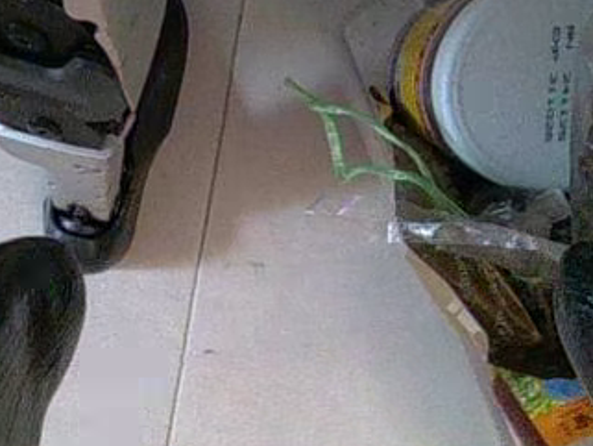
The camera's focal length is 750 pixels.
is the point at column 268, row 328 behind the point at column 503, row 167 depth-wise
A. Yes
B. No
Answer: A
Using depth, how far is the point at column 265, row 126 from the point at column 250, row 243?
A. 18.4 cm
B. 9.1 cm
Answer: B
the depth at the point at column 231, row 39?
A. 94.2 cm
B. 58.0 cm
Answer: B
Can you measure the point at column 231, row 39 to the point at column 503, row 167?
A. 44.9 cm
B. 18.0 cm
C. 28.5 cm
Answer: C
How far away does the point at column 265, row 126 sit from the point where this was shot?
A. 119.3 cm
B. 58.0 cm
Answer: B
